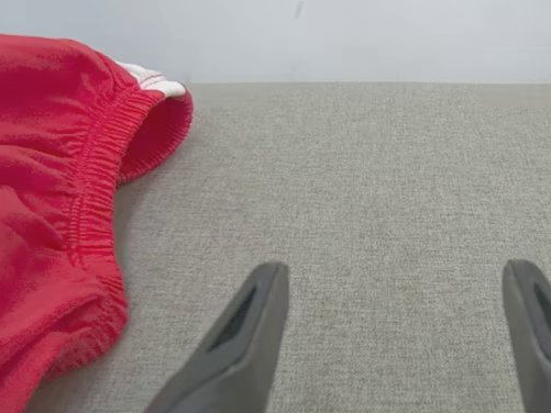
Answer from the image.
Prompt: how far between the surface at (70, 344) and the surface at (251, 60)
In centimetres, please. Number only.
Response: 38.3

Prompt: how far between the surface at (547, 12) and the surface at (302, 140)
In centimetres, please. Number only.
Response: 29.1

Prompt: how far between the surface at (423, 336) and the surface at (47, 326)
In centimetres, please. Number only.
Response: 11.5

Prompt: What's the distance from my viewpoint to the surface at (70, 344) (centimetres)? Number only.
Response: 18.2

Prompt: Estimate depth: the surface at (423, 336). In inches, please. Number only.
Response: 7.0

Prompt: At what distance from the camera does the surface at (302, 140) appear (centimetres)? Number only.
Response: 29.2

